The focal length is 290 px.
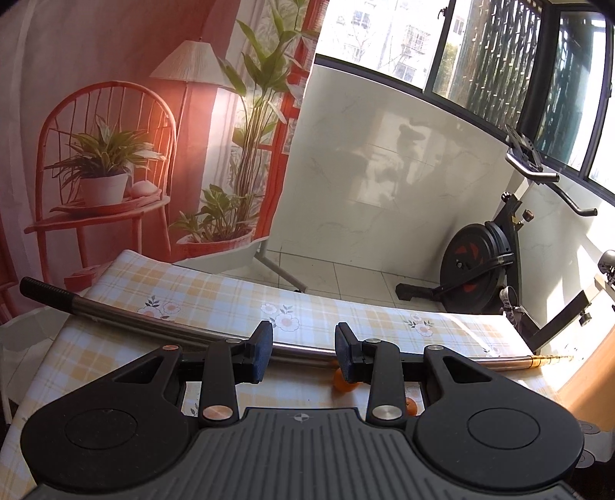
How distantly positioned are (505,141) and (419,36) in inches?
29.79

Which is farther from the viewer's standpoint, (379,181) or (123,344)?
(379,181)

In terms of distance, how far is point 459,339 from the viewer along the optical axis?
1.671ft

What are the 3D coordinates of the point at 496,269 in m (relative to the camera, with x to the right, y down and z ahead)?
(0.868, 0.040, 1.074)

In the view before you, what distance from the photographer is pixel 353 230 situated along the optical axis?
151.9 centimetres

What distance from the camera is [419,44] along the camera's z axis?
3.585 ft

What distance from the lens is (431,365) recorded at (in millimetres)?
82

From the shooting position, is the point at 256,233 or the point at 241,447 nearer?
the point at 241,447

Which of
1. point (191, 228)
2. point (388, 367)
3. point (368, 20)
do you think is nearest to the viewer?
point (388, 367)

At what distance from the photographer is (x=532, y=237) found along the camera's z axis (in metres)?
1.129

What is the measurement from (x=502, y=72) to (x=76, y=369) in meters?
2.231

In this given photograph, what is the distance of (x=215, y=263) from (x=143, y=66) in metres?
0.767

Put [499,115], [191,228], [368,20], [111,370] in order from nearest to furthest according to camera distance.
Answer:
[111,370], [191,228], [368,20], [499,115]

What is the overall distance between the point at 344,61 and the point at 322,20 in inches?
15.62

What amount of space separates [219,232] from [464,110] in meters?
1.415

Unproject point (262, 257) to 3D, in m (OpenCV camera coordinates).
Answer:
(-0.187, -0.014, 1.345)

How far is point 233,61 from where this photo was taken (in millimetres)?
693

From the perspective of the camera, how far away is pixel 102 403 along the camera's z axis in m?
0.053

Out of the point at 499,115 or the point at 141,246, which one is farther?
the point at 499,115

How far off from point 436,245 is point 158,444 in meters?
1.754

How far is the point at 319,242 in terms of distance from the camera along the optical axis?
154.3cm

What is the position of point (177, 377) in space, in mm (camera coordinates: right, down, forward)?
(-40, 38, 81)

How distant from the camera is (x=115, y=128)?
22.02 inches
